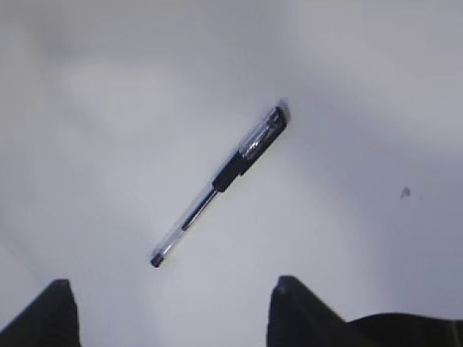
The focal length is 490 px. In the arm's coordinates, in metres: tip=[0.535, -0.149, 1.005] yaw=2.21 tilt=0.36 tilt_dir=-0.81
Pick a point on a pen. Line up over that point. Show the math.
Pen: at (258, 141)
Spot straight below the gripper: (283, 86)
Gap right in the picture ≈ -0.010 m
Gap up in the picture ≈ -0.034 m
Picture right, in the arm's axes = (cos(yaw), sin(yaw)) = (cos(2.21), sin(2.21)) = (-0.597, 0.803)
Picture up, in the arm's axes = (-sin(yaw), cos(yaw)) = (-0.803, -0.597)
Move = gap right × picture right + gap up × picture up = -0.010 × (-0.597, 0.803) + (-0.034) × (-0.803, -0.597) = (0.033, 0.012) m
New position = tip + move = (0.535, -0.149) + (0.033, 0.012) = (0.568, -0.137) m
Length of the move = √(0.033² + 0.012²) = 0.035 m
Lined up to begin with (within 0.02 m)? 0.035 ≥ 0.02, so no
